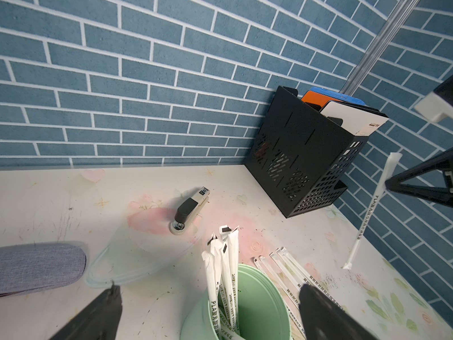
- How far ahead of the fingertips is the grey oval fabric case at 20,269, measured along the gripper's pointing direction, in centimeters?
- 13.9 cm
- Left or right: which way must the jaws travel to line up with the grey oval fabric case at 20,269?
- Left
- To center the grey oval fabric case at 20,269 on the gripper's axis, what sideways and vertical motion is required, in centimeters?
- 28.6 cm left, then 15.2 cm down
